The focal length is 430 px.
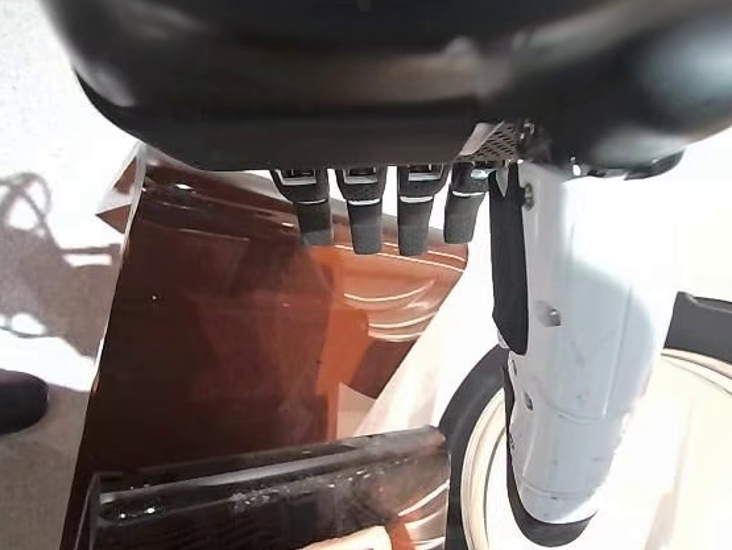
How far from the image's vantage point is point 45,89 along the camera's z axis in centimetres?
52.1

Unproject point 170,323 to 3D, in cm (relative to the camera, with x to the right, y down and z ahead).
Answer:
(-13.5, 3.4, 30.3)

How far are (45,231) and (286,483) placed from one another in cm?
41.7

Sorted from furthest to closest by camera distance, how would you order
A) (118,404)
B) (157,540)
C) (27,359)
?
(27,359)
(118,404)
(157,540)

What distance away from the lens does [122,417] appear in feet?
1.128

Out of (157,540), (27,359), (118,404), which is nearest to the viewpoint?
(157,540)

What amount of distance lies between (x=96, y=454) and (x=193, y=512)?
16.1 centimetres

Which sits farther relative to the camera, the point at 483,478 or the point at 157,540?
the point at 483,478

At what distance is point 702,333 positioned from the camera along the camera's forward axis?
1.124 ft

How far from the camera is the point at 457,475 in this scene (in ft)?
1.201

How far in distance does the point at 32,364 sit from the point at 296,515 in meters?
0.371

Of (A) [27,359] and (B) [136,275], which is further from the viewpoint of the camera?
(A) [27,359]

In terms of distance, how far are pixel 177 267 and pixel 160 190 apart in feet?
0.187

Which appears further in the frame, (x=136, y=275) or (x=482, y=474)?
(x=482, y=474)

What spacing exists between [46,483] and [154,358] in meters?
0.291

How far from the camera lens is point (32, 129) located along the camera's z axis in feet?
1.663

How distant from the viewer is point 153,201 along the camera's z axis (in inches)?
9.24

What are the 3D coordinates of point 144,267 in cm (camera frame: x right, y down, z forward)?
(-13.2, -0.5, 26.3)

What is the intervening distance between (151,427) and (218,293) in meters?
0.153

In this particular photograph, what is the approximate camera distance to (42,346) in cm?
48.1

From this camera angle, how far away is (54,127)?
1.701 ft

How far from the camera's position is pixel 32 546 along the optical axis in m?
0.462

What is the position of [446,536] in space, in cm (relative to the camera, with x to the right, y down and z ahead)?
(6.9, 22.3, 35.8)
